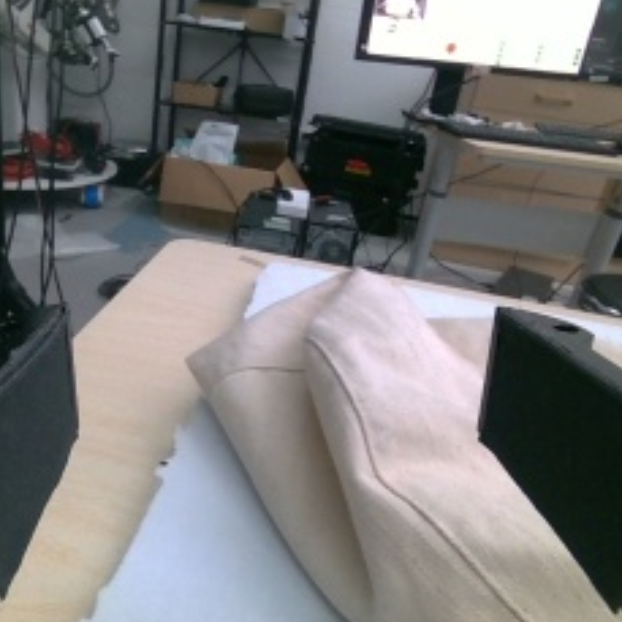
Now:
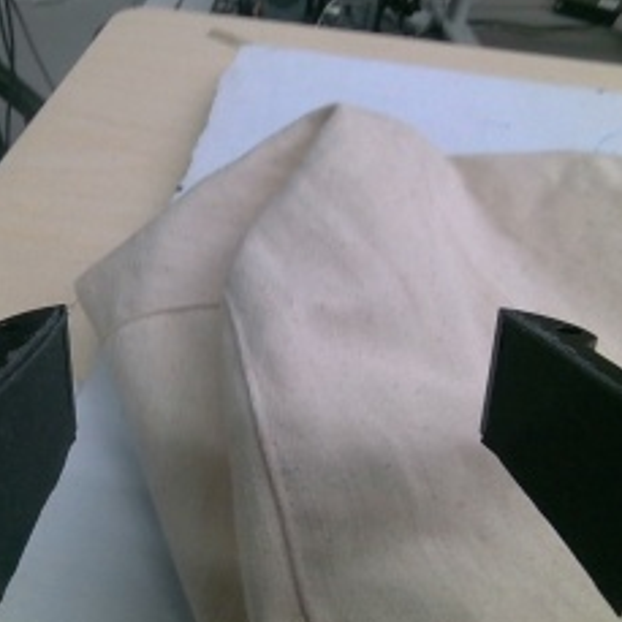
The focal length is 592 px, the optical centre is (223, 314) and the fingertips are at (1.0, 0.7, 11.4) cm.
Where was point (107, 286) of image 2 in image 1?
[213, 356]
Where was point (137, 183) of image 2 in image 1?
[199, 336]
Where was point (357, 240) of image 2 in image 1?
[380, 322]
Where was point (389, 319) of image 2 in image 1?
[404, 359]
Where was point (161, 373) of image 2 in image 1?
[257, 397]
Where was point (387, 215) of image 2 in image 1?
[395, 314]
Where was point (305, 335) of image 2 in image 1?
[360, 352]
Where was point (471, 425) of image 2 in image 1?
[468, 426]
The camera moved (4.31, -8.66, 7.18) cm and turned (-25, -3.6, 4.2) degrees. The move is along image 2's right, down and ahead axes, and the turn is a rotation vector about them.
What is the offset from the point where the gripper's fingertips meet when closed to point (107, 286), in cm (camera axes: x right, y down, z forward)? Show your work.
In image 1: (213, 356)
Lens distortion: small
Without the rotation = (213, 356) rotated by (25, 3.6, -4.2) degrees = (245, 87)
Parallax in y = 87 − 286 = -199 px
Pixels from centre = 87 − 314 = -227 px
Depth = (focal length × move down − pixels from centre × move ahead) ÷ parallax = (592 × (-8.66) − (-227) × 7.18) ÷ (-199) = (-5126.72 − (-1629.86)) ÷ (-199) = -3496.86 ÷ (-199) = 17.6 cm
Right of the camera = (x − centre x) × depth ÷ focal length = (107 − 223) × 17.6 ÷ 592 = -3.4 cm
Down from the camera = (y − centre y) × depth ÷ focal length = (286 − 314) × 17.6 ÷ 592 = -0.8 cm
Offset = (right, down, depth) − fingertips = (-3.4, -0.8, 17.6) − (1.0, 0.7, 11.4) = (-4.4, -1.5, 6.2) cm
Would the fingertips close on that exact spot? no
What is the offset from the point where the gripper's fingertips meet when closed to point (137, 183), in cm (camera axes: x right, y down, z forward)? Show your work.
In image 1: (199, 336)
Lens distortion: small
Without the rotation = (199, 336) rotated by (25, 3.6, -4.2) degrees = (228, 65)
Parallax in y = 65 − 183 = -118 px
Pixels from centre = 65 − 314 = -249 px
Depth = (focal length × move down − pixels from centre × move ahead) ÷ parallax = (592 × (-8.66) − (-249) × 7.18) ÷ (-118) = (-5126.72 − (-1787.82)) ÷ (-118) = -3338.9 ÷ (-118) = 28.3 cm
Right of the camera = (x − centre x) × depth ÷ focal length = (137 − 223) × 28.3 ÷ 592 = -4.1 cm
Down from the camera = (y − centre y) × depth ÷ focal length = (183 − 314) × 28.3 ÷ 592 = -6.3 cm
Offset = (right, down, depth) − fingertips = (-4.1, -6.3, 28.3) − (1.0, 0.7, 11.4) = (-5.1, -7.0, 16.9) cm
Would the fingertips close on that exact spot? no
